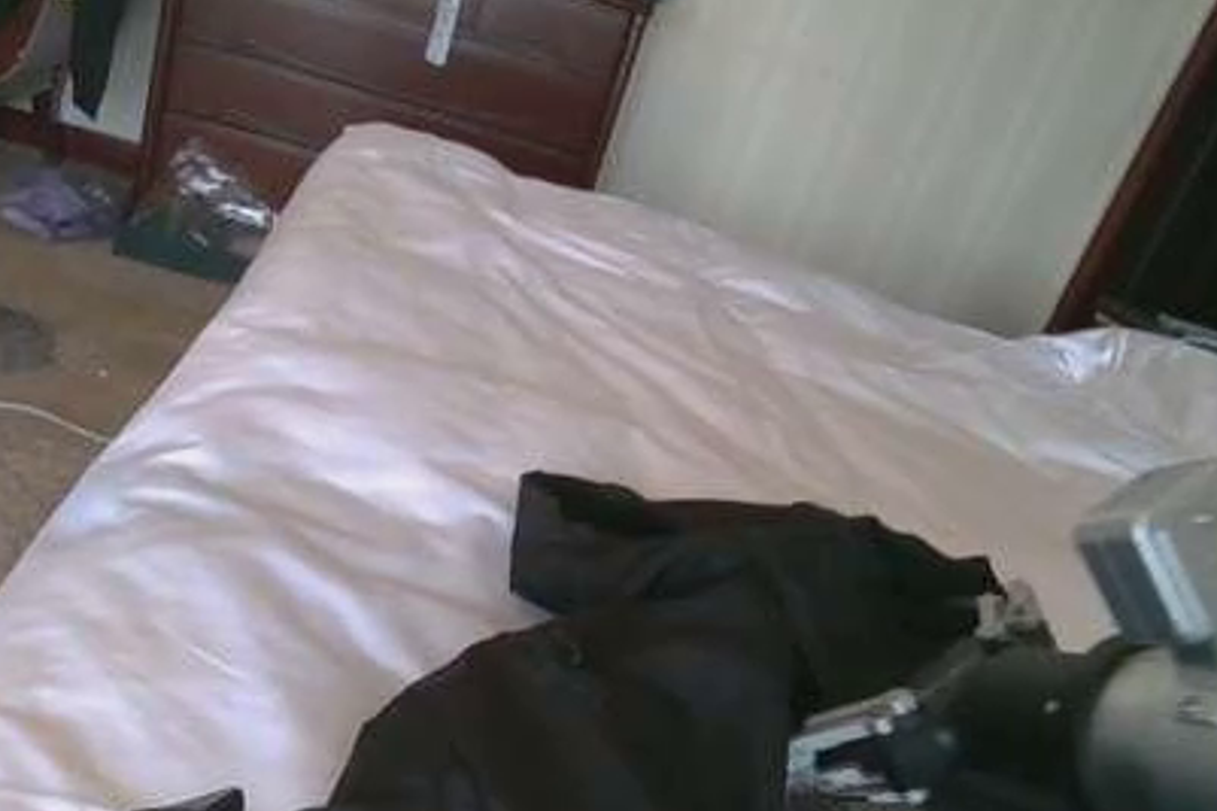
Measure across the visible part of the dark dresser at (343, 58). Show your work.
Physical span ≈ 112.6 cm
Edges: (166, 14), (610, 126)
Apparent span = √((610 - 166)² + (126 - 14)²) = 458 px
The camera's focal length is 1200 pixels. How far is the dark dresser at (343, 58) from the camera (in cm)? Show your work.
Depth = focal length × physical span / apparent span = 1200 × 112.6 / 458 = 295.0 cm
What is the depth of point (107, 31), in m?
2.60
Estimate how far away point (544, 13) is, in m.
2.89
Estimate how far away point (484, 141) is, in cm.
302.7
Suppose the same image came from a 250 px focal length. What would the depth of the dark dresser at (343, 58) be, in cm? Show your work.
Depth = focal length × physical span / apparent span = 250 × 112.6 / 458 = 61.5 cm
